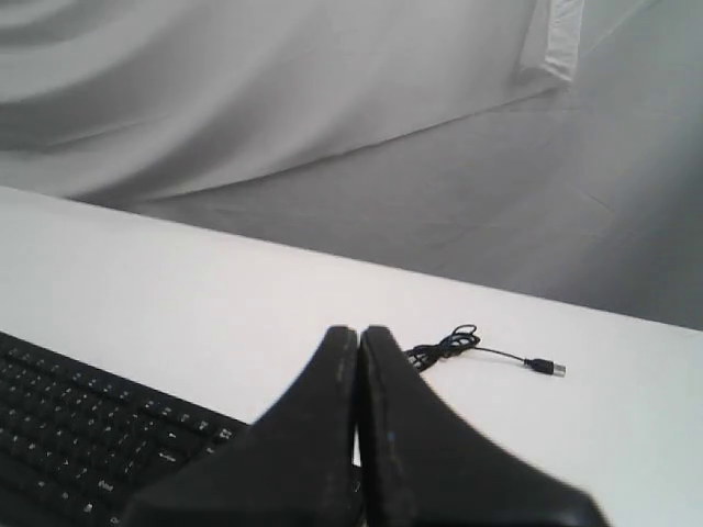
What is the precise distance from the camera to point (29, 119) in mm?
1201

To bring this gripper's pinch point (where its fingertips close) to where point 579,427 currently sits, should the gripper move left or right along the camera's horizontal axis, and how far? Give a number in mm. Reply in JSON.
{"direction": "right", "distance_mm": 202}

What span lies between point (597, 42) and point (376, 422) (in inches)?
35.95

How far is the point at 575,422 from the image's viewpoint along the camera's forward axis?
49.0 cm

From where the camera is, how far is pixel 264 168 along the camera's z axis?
1110 millimetres

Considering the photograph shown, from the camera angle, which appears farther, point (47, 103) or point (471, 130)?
point (47, 103)

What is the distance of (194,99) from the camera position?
1072 mm

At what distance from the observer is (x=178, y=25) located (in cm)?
100.6

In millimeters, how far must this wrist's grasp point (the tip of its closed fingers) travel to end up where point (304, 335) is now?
477

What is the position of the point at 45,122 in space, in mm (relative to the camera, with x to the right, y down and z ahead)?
(-667, -261, 1195)

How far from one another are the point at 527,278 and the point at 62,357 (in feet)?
2.70

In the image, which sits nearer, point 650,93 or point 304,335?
point 304,335

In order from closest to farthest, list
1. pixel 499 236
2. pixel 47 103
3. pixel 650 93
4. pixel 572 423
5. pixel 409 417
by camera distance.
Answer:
pixel 409 417, pixel 572 423, pixel 650 93, pixel 499 236, pixel 47 103

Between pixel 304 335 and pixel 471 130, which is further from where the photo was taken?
pixel 471 130

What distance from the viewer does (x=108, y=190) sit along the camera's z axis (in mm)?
1221

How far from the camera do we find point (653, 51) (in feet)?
2.71

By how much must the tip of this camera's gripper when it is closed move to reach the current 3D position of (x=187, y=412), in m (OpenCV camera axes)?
(-0.138, 0.108, 0.333)

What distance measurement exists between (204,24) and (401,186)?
1.537 ft

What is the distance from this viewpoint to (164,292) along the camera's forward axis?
0.66 meters

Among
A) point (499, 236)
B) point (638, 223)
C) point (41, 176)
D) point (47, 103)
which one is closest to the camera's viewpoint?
point (638, 223)

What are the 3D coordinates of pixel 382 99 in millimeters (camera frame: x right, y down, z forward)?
(57, -256, 973)

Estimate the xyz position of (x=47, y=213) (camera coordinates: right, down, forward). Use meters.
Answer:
(-0.465, -0.043, 0.838)

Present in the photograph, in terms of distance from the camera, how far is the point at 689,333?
608 millimetres

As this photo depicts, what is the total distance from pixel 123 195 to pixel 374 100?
0.63m

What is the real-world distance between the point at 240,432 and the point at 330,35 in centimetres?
72.3

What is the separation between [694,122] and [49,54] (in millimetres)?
1191

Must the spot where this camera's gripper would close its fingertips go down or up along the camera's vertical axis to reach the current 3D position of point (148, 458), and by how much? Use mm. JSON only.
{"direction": "down", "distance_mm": 131}
